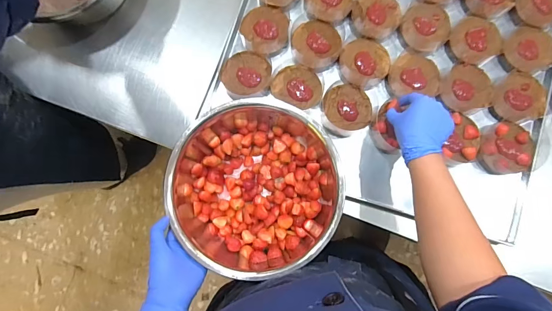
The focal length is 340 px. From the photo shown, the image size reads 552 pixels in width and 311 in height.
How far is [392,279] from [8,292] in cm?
144.6

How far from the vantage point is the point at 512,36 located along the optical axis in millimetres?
620

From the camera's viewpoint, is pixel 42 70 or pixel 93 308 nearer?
pixel 42 70

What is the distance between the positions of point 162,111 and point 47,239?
1.03 metres

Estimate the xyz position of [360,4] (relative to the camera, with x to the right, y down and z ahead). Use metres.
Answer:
(0.162, -0.291, 0.649)

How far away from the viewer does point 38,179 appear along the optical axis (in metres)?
0.64

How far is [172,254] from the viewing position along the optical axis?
1.574ft

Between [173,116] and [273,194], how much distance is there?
0.823 feet

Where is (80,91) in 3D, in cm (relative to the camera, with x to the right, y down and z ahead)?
(-38.6, -12.6, 66.6)

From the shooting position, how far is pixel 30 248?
130.7cm

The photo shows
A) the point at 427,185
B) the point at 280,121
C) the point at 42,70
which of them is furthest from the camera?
the point at 42,70

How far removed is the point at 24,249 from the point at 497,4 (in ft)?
5.51

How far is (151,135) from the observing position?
650 millimetres

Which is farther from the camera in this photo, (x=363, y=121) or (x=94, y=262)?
(x=94, y=262)

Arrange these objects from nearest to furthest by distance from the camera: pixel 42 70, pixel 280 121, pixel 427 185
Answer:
pixel 427 185 < pixel 280 121 < pixel 42 70

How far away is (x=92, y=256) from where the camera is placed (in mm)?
1312

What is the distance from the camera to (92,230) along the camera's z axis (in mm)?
1316

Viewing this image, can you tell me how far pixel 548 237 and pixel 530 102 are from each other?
10.06 inches

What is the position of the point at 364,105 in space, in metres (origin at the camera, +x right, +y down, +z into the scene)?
(0.167, -0.093, 0.632)

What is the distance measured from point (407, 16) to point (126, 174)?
3.668ft

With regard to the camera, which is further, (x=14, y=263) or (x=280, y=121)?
(x=14, y=263)

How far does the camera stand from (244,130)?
0.59m

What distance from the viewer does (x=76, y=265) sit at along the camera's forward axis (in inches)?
51.23
